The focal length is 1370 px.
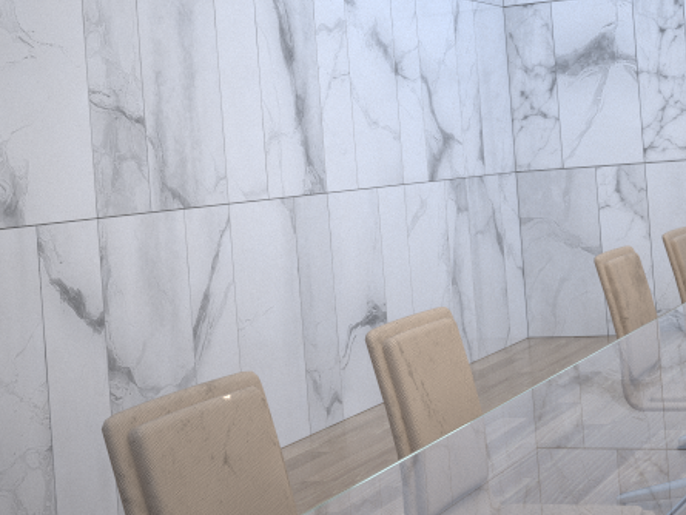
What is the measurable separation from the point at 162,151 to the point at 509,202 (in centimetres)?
435

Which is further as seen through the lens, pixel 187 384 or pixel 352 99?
pixel 352 99

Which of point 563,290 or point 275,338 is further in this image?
point 563,290

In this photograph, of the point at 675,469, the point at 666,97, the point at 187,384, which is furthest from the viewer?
the point at 666,97

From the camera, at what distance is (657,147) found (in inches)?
382

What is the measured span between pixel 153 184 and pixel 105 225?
0.39 meters

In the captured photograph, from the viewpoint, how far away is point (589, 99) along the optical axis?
32.4 ft

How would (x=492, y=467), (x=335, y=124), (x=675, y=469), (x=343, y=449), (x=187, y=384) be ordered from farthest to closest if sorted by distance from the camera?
(x=335, y=124) → (x=343, y=449) → (x=187, y=384) → (x=492, y=467) → (x=675, y=469)

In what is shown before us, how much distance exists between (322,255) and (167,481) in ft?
16.7

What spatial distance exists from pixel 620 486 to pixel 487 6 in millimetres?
7949

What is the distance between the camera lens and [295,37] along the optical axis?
7.30 meters

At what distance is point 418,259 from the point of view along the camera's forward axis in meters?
8.60

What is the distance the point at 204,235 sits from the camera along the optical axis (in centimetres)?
649

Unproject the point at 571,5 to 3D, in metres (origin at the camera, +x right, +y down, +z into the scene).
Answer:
(1.68, -1.86, 9.88)

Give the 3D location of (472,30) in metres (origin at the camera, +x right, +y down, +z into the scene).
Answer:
(0.91, -1.61, 9.56)

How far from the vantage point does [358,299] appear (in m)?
7.85

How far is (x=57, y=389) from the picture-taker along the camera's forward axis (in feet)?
18.2

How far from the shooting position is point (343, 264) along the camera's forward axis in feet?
25.3

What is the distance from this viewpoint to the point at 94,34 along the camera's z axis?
5.81 m

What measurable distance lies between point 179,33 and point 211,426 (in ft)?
13.2

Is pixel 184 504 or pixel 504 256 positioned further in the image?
pixel 504 256

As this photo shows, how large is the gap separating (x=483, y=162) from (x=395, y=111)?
1.44 m

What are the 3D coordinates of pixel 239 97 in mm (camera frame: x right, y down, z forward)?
(-507, -789, 6795)
